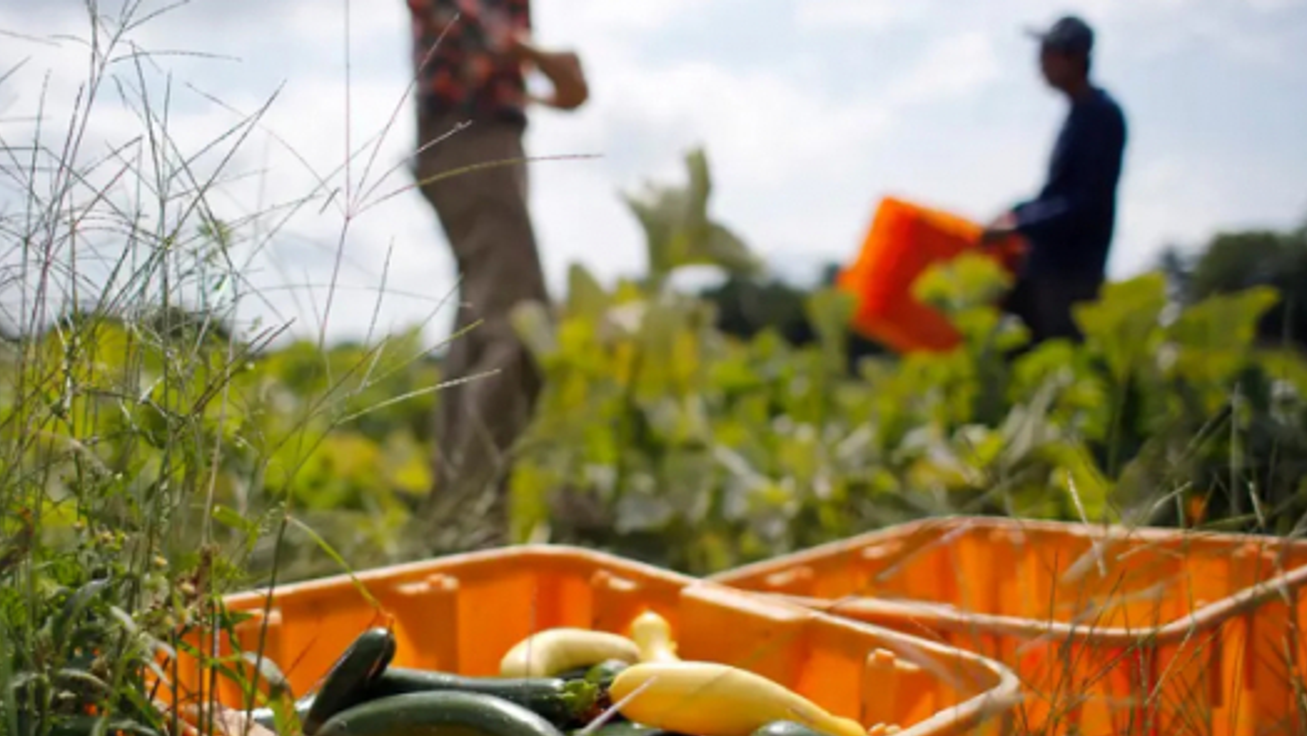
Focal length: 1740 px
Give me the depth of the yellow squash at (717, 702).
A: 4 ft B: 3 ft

A

